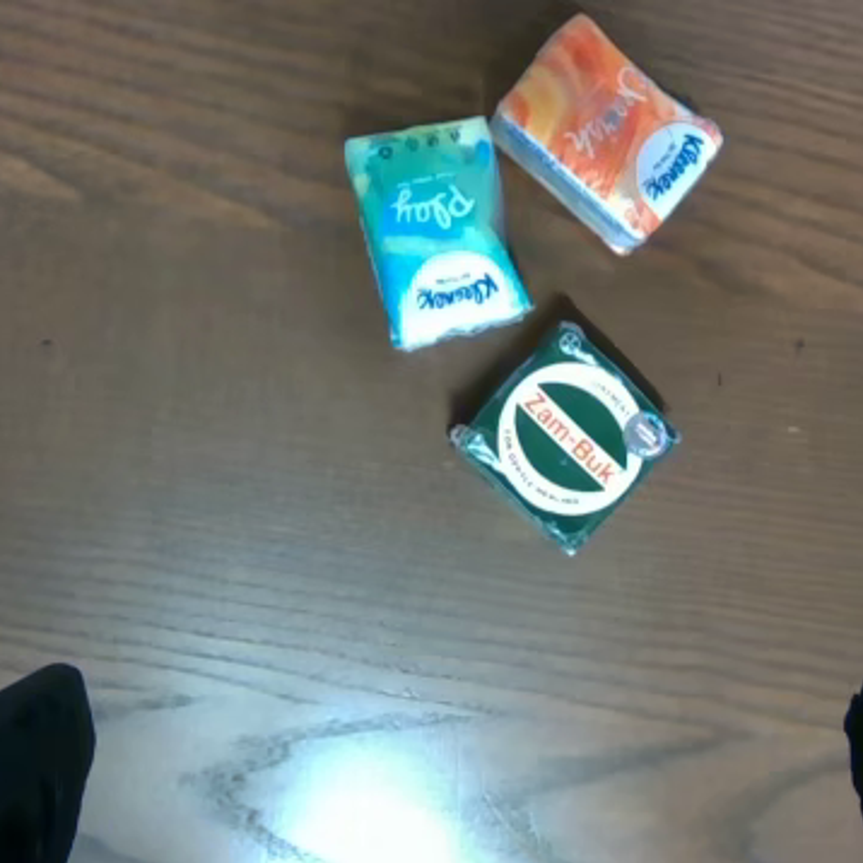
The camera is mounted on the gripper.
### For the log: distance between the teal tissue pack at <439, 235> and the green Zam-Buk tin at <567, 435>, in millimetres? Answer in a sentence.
They're about 86 millimeters apart.

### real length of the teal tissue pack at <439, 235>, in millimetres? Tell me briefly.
Roughly 74 millimeters at its longest.

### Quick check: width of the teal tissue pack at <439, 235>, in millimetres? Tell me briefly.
Probably around 48 millimeters.

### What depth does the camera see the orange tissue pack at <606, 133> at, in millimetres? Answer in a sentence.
I'd estimate 285 millimeters.

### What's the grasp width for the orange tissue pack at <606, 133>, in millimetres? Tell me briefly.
About 74 millimeters, judging by the image.

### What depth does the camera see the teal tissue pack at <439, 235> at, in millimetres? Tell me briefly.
274 millimeters, roughly.

